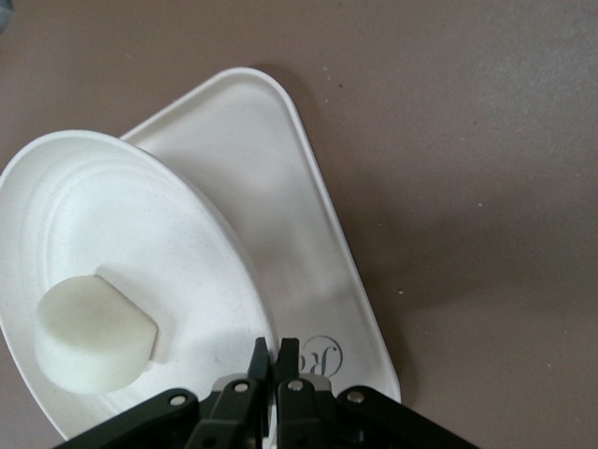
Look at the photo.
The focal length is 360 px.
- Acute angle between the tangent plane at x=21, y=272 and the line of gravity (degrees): 39
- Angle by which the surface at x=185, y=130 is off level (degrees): 1
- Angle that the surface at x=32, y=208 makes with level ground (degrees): 50
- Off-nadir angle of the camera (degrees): 25
